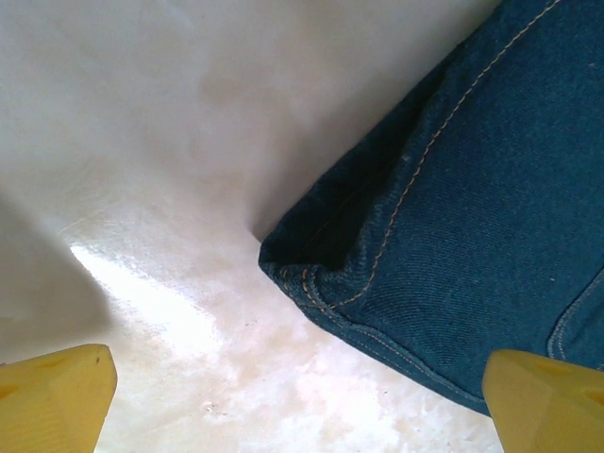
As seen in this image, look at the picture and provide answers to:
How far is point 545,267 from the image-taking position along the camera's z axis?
181 mm

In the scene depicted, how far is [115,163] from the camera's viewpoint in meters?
0.084

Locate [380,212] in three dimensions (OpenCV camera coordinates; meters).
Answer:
(0.023, -0.005, 0.100)

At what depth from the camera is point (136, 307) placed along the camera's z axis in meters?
0.102

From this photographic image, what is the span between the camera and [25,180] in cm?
7.8

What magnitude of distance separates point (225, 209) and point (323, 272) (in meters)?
0.031

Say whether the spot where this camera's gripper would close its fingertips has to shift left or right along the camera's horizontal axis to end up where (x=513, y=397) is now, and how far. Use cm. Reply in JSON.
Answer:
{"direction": "right", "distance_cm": 4.8}

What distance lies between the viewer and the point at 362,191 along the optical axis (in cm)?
11.4

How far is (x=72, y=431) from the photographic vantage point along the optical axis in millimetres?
78

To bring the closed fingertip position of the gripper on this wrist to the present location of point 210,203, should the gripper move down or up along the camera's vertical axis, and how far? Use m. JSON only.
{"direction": "up", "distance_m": 0.041}

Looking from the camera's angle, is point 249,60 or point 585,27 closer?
point 249,60

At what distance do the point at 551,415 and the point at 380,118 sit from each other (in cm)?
8.2

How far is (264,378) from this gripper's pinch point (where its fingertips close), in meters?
0.050

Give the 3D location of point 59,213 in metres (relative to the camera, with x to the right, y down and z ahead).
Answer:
(-0.053, -0.004, 0.083)

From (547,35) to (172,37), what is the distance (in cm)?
11.7

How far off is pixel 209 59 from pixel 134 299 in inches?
2.55

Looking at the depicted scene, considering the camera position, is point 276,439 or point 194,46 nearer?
point 194,46

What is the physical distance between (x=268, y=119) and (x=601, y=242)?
0.200 metres

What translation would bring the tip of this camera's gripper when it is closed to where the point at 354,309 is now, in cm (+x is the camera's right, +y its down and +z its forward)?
(2.0, -0.7, 3.6)

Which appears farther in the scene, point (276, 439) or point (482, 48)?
point (276, 439)

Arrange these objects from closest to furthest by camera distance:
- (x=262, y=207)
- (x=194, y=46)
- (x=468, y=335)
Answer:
1. (x=194, y=46)
2. (x=262, y=207)
3. (x=468, y=335)

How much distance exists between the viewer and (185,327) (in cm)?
11.2

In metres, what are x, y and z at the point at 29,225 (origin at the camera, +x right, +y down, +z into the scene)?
(-0.059, -0.001, 0.082)

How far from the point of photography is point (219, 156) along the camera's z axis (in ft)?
0.305

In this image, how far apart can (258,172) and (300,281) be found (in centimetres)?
3.1

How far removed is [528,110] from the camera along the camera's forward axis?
130 millimetres

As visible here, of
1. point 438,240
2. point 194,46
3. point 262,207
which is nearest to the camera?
point 194,46
